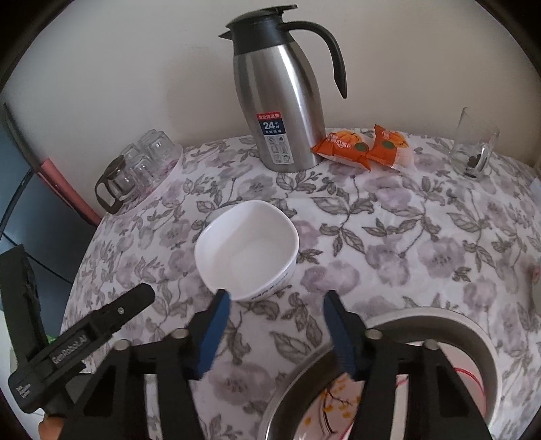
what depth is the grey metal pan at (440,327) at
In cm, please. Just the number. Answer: 12.1
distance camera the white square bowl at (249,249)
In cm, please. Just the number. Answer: 28.2
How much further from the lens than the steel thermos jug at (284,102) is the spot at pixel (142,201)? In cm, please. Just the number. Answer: 17.0
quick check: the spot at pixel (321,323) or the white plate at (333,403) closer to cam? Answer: white plate at (333,403)
